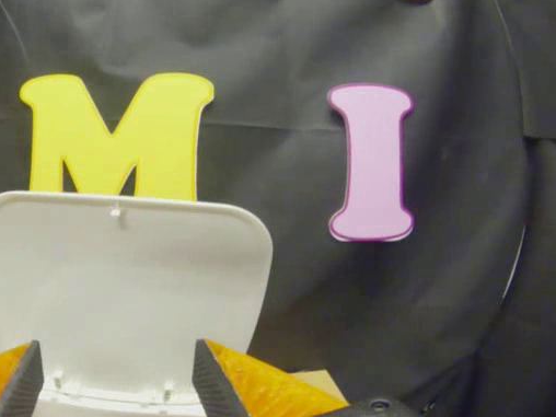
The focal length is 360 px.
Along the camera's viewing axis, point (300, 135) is 59.7 centimeters out.
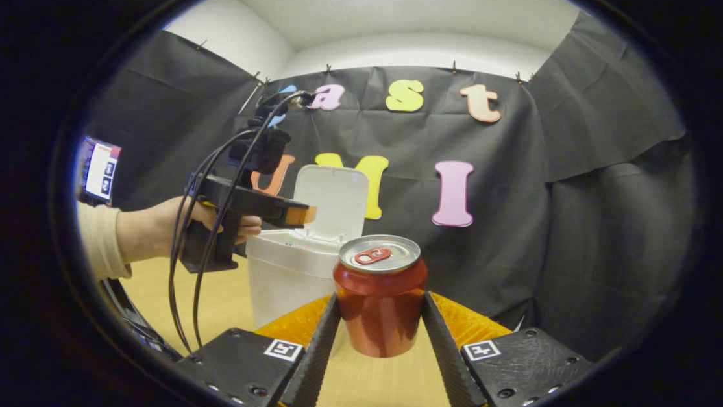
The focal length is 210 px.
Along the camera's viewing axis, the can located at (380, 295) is 10.4 centimeters out.
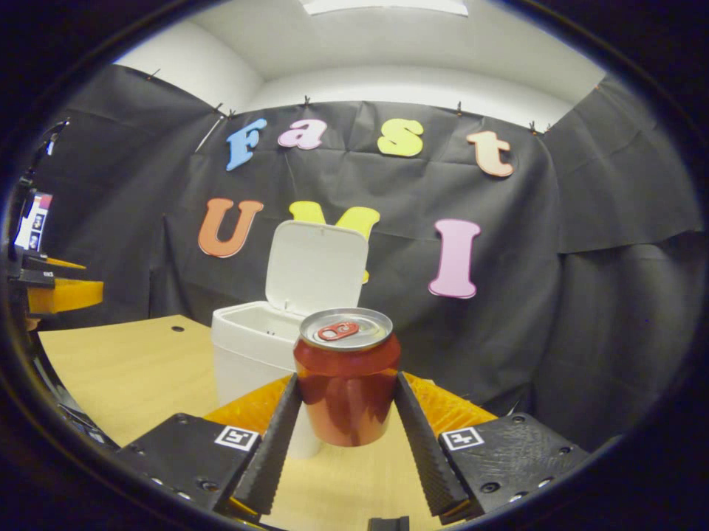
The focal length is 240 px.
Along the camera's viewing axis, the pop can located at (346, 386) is 10.1 centimeters out.
